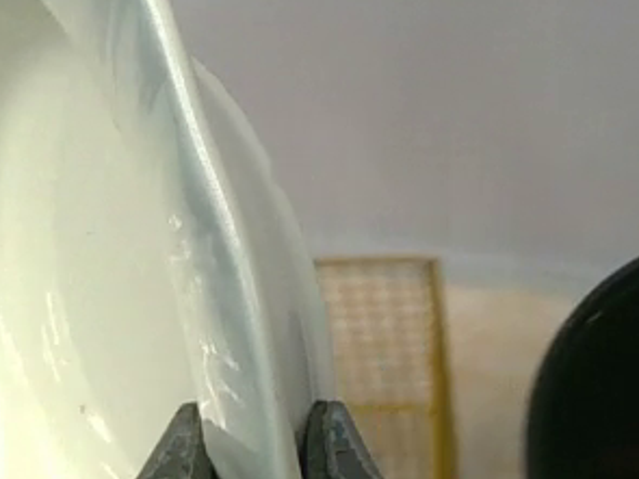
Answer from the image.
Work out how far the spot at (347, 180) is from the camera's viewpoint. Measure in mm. 781 mm
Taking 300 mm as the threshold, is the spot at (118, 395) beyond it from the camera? Nope
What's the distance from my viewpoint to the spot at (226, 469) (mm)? 114 mm
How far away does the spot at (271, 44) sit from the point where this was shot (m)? 0.694 m
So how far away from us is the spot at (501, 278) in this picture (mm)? 778 mm
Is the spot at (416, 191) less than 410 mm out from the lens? Nope
